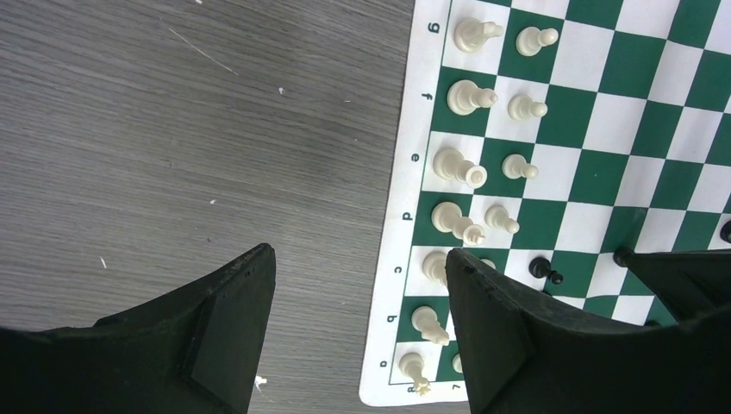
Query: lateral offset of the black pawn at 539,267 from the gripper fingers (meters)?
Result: right by 0.128
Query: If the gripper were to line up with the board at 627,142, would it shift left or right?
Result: right
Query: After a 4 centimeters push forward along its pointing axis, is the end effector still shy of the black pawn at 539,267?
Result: Yes.
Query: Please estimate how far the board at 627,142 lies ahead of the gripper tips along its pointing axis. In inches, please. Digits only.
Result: 4.6
